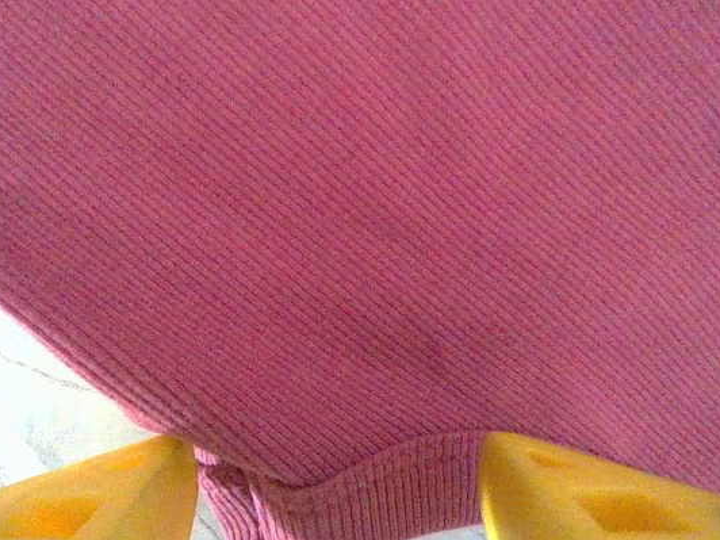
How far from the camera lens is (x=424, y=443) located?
102 millimetres

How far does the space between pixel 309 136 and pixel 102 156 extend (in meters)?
0.04

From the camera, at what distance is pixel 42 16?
0.263ft

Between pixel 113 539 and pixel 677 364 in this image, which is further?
pixel 677 364

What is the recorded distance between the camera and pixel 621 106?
99 millimetres

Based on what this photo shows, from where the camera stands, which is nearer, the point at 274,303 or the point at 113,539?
the point at 113,539

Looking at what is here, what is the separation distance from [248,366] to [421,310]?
1.28 inches

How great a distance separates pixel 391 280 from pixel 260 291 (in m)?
0.02

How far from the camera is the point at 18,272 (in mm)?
83

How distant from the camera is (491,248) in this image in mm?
98

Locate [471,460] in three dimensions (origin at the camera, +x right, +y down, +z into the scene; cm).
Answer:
(2.2, 3.7, 10.5)

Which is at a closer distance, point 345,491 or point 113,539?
point 113,539

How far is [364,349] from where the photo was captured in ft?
0.32

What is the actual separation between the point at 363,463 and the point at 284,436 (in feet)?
0.05

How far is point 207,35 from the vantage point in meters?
0.09

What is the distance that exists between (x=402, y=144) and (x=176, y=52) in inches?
1.60

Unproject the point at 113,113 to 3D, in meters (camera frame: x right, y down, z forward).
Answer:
(-0.041, -0.026, 0.084)

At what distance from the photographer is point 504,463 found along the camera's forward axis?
0.269 feet

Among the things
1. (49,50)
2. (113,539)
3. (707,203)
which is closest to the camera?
(113,539)

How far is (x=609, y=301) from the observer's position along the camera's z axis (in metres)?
0.10

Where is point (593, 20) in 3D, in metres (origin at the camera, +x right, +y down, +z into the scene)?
(0.041, -0.044, 0.095)

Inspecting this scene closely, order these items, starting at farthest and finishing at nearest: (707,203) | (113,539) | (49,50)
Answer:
(707,203), (49,50), (113,539)

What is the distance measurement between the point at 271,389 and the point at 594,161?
0.07 m
